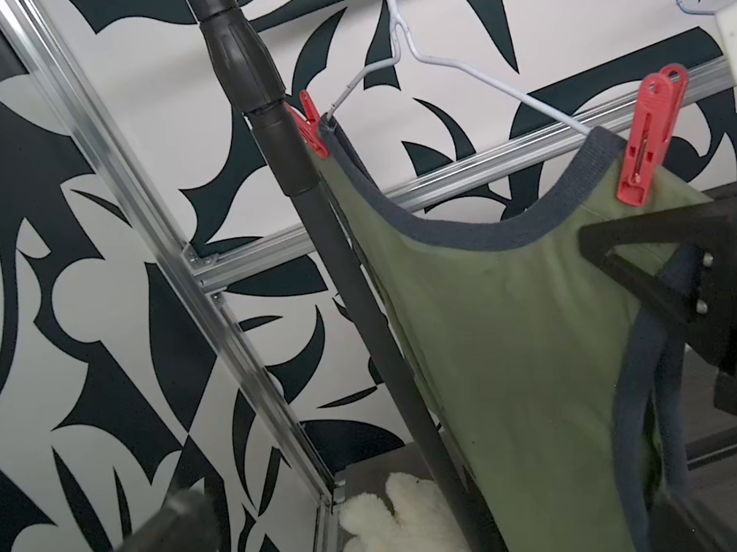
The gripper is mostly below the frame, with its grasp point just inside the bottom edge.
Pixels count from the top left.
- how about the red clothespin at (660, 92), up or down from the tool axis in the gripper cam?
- up
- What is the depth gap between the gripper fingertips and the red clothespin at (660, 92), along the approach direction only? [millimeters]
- around 145 millimeters
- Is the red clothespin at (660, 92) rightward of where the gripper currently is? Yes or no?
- yes
